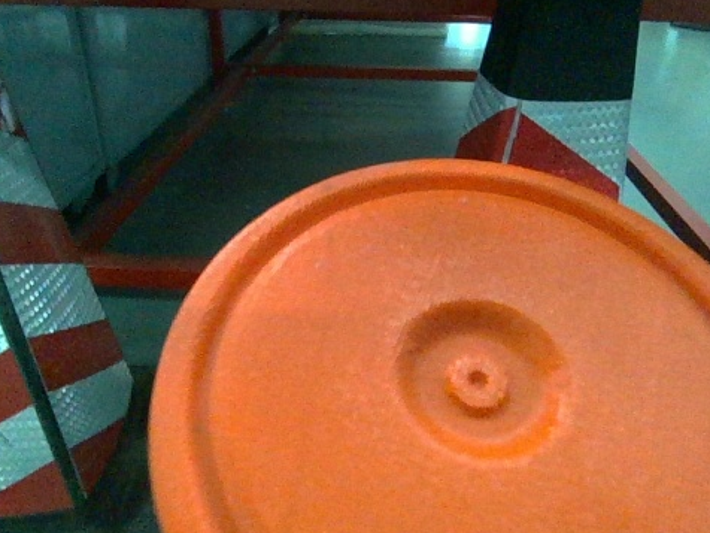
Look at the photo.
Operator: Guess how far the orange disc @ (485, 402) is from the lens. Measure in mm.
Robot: 124 mm
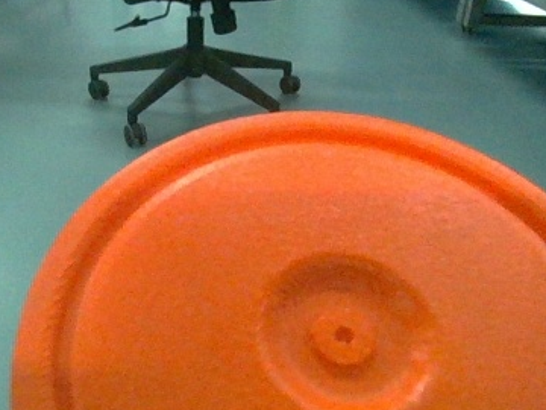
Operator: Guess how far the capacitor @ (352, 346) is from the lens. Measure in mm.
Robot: 75 mm
